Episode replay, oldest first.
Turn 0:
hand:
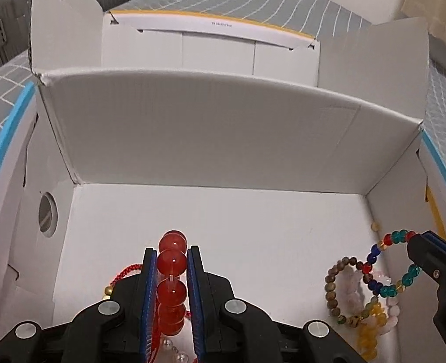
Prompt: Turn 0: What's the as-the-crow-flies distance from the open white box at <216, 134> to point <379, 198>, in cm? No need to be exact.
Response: 21cm

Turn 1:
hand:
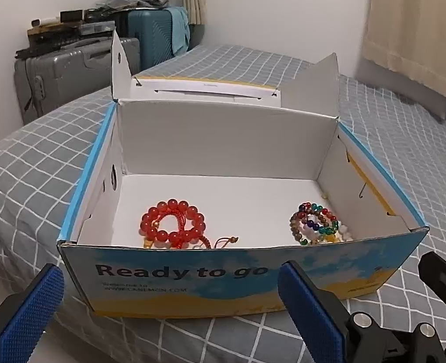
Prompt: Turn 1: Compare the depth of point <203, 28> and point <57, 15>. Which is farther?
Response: point <203, 28>

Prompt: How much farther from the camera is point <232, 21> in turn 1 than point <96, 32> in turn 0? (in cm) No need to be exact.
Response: 96cm

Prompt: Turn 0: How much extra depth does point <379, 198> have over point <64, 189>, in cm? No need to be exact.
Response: 8cm

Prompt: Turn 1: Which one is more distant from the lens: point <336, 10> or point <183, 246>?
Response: point <336, 10>

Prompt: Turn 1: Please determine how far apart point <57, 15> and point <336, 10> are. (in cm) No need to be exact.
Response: 123cm

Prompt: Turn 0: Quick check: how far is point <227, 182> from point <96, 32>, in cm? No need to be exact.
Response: 26cm

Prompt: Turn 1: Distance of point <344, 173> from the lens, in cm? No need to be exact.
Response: 38cm

